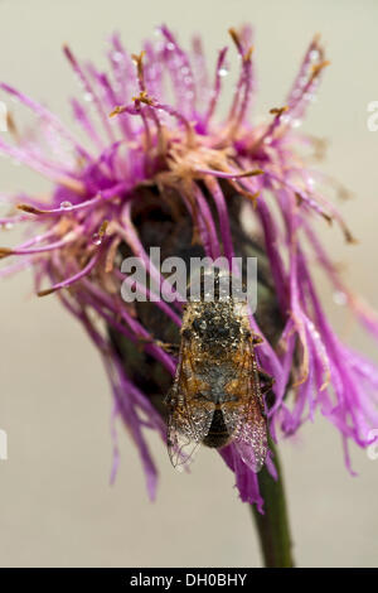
<question>How long is the fly on flower in reality, in centimetres?</question>
<answer>1.2 cm</answer>
